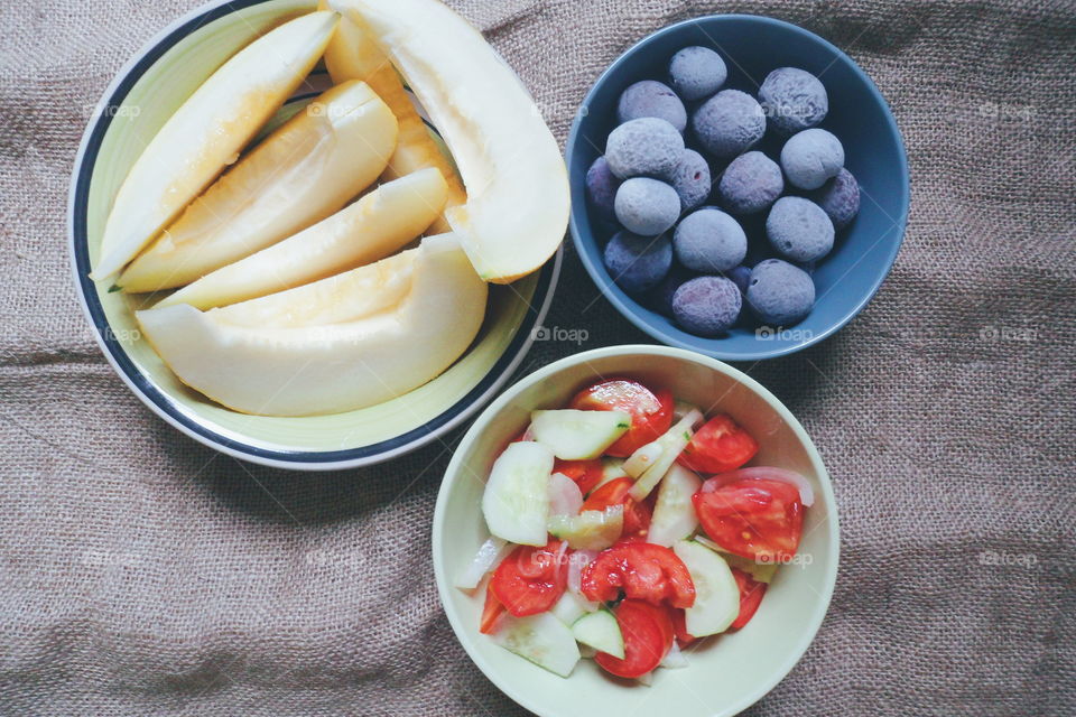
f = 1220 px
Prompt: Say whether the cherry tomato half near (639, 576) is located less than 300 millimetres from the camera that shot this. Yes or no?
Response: no

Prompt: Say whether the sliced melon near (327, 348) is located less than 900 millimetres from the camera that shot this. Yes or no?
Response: yes

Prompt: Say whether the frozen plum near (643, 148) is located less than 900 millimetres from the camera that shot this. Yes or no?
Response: yes

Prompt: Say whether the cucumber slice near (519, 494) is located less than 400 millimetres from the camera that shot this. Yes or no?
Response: no

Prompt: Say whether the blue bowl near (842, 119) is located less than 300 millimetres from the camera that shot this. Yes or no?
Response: no

